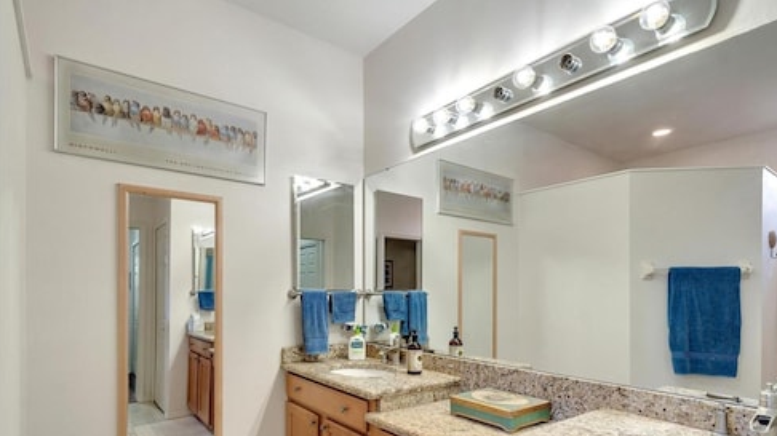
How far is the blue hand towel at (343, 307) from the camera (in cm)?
268.6
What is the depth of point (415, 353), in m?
2.191
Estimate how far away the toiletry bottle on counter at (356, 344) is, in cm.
263.7
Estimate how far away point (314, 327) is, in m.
2.537
